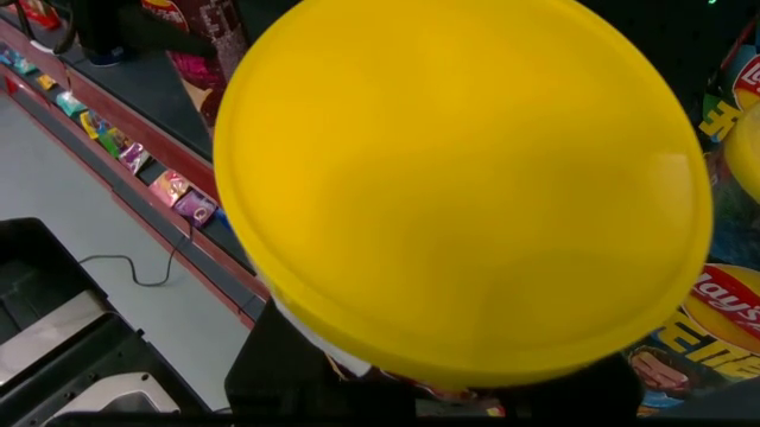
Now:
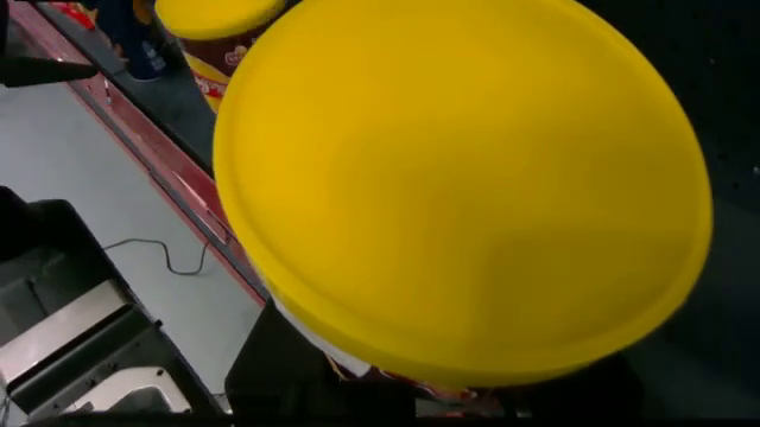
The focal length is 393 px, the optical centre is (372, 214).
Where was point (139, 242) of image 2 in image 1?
[103, 258]
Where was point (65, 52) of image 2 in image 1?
[27, 50]
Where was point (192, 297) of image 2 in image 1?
[160, 306]
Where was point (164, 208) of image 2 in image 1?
[129, 223]
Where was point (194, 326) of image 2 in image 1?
[162, 335]
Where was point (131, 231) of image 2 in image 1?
[94, 248]
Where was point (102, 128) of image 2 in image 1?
[63, 151]
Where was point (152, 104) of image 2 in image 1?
[112, 84]
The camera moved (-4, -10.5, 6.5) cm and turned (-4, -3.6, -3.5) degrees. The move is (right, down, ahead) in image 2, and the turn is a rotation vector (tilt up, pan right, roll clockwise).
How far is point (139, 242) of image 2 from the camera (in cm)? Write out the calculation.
Match in image 1: (103, 258)
Lens distortion: small
Corrected for the turn = (103, 258) rotated by (4, 3.6, 3.5) degrees = (137, 214)
Shift in y = 214 - 242 = -28 px
Pixels from centre = 214 - 214 = 0 px
Depth = (focal length * move down - pixels from centre * move ahead) / shift = (393 * (-10.5) - 0 * 6.5) / (-28) = (-4126.5 - 0) / (-28) = -4126.5 / (-28) = 147.4 cm
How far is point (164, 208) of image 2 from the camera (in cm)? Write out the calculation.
Match in image 1: (129, 223)
Lens distortion: small
Corrected for the turn = (129, 223) rotated by (4, 3.6, 3.5) degrees = (162, 182)
Shift in y = 182 - 208 = -26 px
Pixels from centre = 182 - 214 = -32 px
Depth = (focal length * move down - pixels from centre * move ahead) / shift = (393 * (-10.5) - (-32) * 6.5) / (-26) = (-4126.5 - (-208)) / (-26) = -3918.5 / (-26) = 150.7 cm
